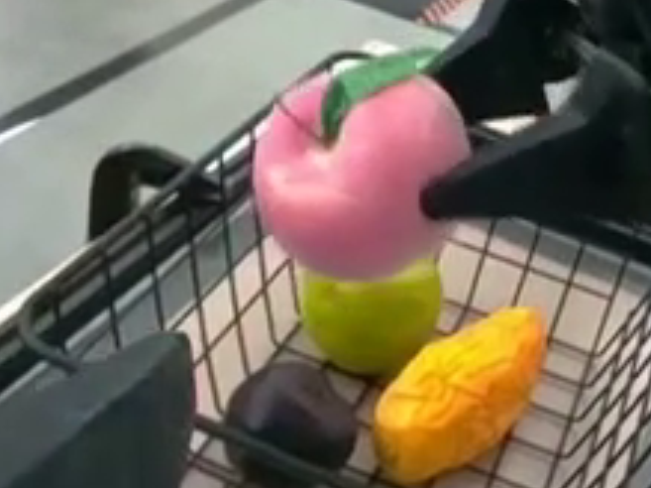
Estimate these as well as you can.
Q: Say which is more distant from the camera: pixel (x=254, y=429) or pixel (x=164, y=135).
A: Seen from the camera, of pixel (x=254, y=429) and pixel (x=164, y=135) the further one is pixel (x=164, y=135).
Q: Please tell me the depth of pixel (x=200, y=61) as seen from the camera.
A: The depth of pixel (x=200, y=61) is 246.5 cm.
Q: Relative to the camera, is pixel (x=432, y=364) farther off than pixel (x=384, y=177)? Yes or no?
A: Yes
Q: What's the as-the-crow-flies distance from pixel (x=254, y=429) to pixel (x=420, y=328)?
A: The Euclidean distance from pixel (x=254, y=429) to pixel (x=420, y=328) measures 11.1 cm.
